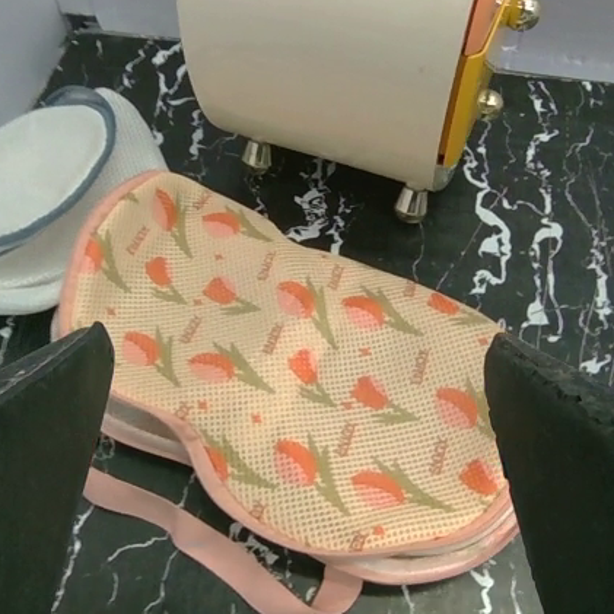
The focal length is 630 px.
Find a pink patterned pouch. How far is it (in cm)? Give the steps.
Location: (298, 379)
Opposite edges: (213, 571), (353, 263)
Apparent size = √((353 − 213)² + (571 − 263)²) = 338 px
True size ≈ 20.2 cm
Distance = focal length × true size / apparent size = 630 × 20.2 / 338 = 37.7 cm
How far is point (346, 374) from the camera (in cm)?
38.1
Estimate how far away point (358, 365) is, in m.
0.384
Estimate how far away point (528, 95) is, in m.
0.554
